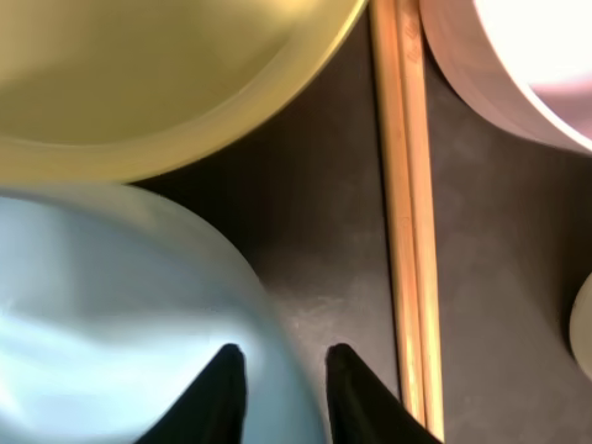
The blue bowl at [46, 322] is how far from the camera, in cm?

approximately 11.7cm

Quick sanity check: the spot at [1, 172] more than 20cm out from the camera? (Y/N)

N

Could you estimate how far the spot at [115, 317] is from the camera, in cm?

approximately 12.0cm

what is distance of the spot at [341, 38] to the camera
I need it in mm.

approximately 114mm

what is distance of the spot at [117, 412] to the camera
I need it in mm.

approximately 125mm

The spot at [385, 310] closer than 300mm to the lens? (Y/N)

Y

